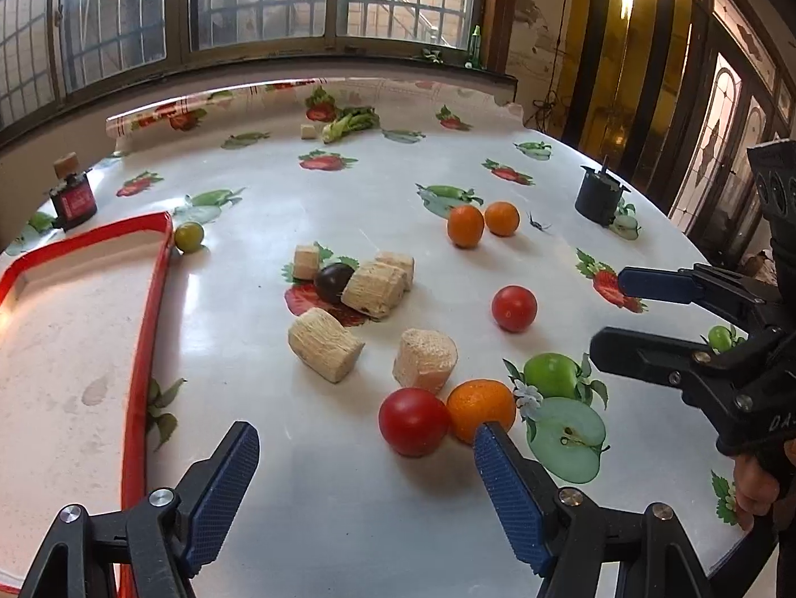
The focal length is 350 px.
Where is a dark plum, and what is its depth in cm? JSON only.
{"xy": [333, 281], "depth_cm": 21.9}
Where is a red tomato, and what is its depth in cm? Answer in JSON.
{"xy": [414, 422], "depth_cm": 14.8}
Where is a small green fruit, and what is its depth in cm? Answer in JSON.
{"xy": [189, 237], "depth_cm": 26.0}
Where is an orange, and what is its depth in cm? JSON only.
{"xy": [480, 408], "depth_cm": 15.5}
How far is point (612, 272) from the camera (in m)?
0.292
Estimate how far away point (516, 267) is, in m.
0.278
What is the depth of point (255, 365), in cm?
19.5
